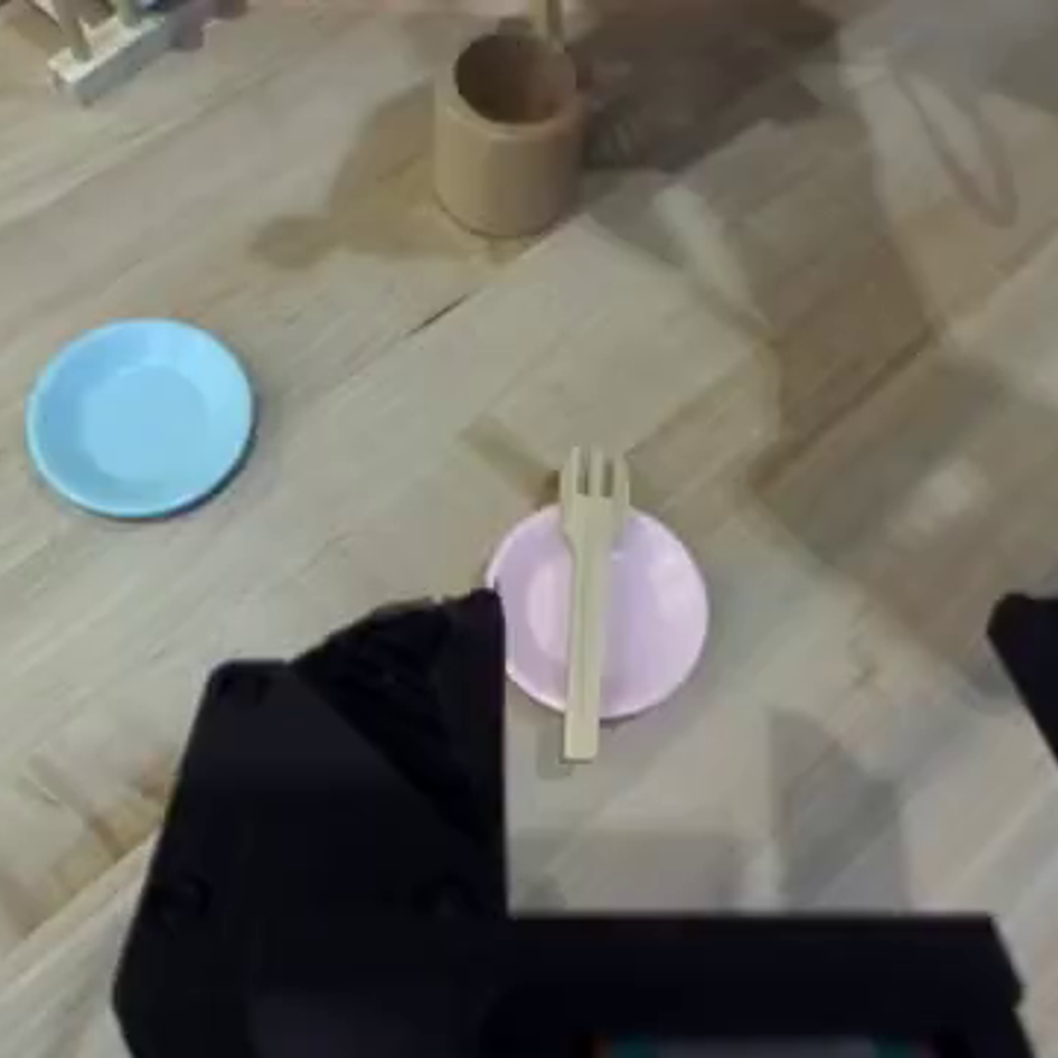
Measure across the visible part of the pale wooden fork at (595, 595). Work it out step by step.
Actual size ≈ 11.2 cm
Edge pixels: (595, 451), (595, 756)
Size in the image = 756 − 451 = 305 px
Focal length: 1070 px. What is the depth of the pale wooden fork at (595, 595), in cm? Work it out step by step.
Distance = focal length × actual size / size in the image = 1070 × 11.2 / 305 = 39.3 cm
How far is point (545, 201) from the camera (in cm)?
42.4
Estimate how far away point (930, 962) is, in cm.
8.8
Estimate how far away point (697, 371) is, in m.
0.42
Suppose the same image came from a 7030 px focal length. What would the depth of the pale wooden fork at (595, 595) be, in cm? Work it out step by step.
Distance = focal length × actual size / size in the image = 7030 × 11.2 / 305 = 258.2 cm
